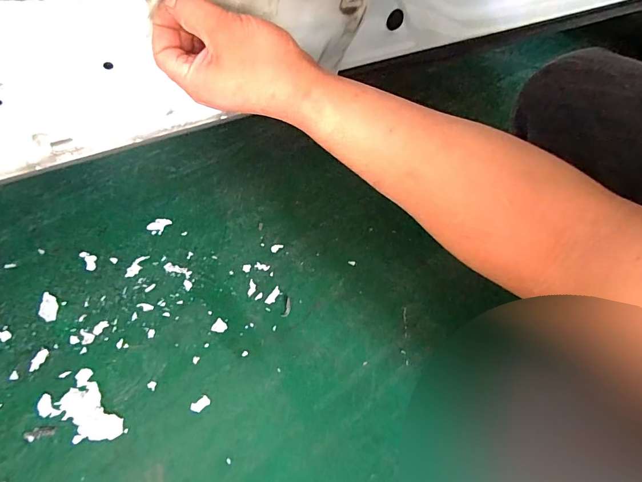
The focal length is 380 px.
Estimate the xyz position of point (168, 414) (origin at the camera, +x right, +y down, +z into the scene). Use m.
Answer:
(-0.219, 0.249, 0.547)

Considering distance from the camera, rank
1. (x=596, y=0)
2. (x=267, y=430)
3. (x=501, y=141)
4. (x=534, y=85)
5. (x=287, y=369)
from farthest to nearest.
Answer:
1. (x=596, y=0)
2. (x=287, y=369)
3. (x=267, y=430)
4. (x=534, y=85)
5. (x=501, y=141)

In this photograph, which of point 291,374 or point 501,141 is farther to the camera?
point 291,374

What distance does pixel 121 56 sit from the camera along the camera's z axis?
1.137ft

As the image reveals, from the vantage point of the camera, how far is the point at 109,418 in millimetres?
540

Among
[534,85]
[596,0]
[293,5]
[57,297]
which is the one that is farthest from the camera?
[596,0]

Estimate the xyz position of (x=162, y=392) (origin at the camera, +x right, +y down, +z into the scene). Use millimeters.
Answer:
(-234, 223, 564)

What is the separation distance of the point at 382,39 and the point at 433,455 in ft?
1.937

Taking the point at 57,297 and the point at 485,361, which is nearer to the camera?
the point at 485,361

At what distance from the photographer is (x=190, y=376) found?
0.583 meters

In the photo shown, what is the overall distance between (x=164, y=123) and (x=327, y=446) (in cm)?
46.7

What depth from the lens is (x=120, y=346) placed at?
1.989ft

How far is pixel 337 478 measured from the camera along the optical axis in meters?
0.507

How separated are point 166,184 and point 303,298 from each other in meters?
0.408

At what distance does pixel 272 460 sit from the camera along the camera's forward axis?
51.5 cm

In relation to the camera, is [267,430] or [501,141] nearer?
[501,141]

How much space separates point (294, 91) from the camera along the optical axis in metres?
0.288

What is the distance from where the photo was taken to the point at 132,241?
0.737 m

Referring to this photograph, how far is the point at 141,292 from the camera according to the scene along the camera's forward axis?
2.184 ft

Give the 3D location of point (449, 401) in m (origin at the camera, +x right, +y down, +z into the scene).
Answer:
(0.192, 0.241, 0.573)

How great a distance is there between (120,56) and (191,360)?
0.433 metres

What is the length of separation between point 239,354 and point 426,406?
0.297 metres

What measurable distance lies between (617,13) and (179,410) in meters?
1.136
